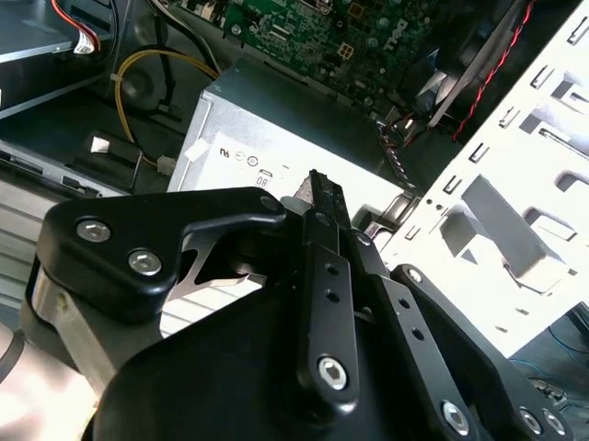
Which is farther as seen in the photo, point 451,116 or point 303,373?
point 451,116

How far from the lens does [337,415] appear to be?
6.1cm

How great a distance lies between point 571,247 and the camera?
428 mm

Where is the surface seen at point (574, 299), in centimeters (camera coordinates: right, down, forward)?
(36.9, 10.7, 47.3)

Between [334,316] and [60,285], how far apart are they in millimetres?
57

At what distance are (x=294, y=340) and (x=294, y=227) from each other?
0.05 metres

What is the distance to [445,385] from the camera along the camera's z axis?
72 mm

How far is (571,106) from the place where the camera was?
318 millimetres

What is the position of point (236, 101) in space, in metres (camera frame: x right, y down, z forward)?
(-0.032, -0.066, 0.206)

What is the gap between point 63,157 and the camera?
23.0 centimetres

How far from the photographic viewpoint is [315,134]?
22.5cm

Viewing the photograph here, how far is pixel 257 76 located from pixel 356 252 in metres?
0.20

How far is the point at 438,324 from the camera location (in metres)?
0.10

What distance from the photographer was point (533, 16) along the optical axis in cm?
17.4

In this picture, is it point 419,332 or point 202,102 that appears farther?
point 202,102

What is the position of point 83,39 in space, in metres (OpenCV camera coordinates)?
(-0.153, -0.130, 0.262)

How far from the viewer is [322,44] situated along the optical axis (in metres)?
0.31

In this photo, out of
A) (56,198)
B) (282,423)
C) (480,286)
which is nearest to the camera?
(282,423)

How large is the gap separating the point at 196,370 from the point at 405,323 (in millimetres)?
49

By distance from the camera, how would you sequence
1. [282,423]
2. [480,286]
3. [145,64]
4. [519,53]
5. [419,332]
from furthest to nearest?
1. [480,286]
2. [145,64]
3. [519,53]
4. [419,332]
5. [282,423]

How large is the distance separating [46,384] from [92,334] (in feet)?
1.42

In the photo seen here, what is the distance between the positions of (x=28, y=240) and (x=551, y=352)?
6.827ft

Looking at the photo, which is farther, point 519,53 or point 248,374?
point 519,53
